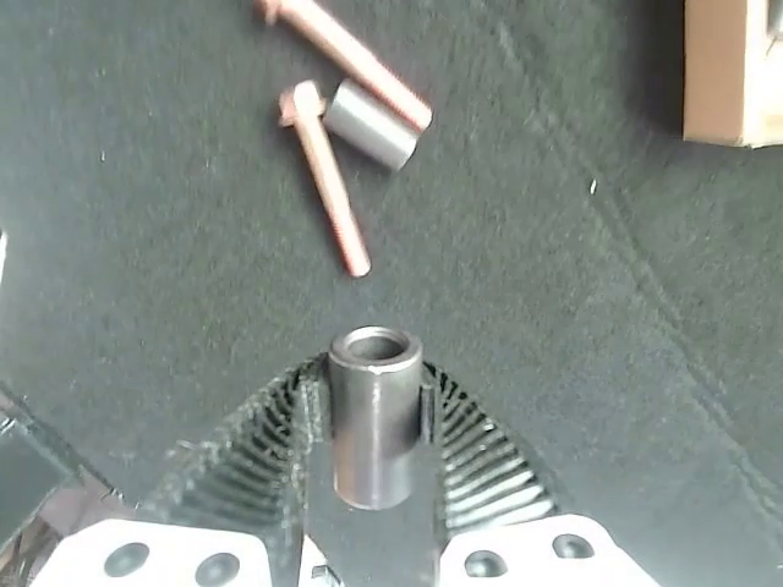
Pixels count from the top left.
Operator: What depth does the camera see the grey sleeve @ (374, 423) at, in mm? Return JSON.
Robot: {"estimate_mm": 119}
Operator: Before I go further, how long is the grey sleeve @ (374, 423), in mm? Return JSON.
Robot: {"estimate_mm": 42}
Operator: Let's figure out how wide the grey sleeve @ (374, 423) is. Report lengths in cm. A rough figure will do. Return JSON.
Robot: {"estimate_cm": 2}
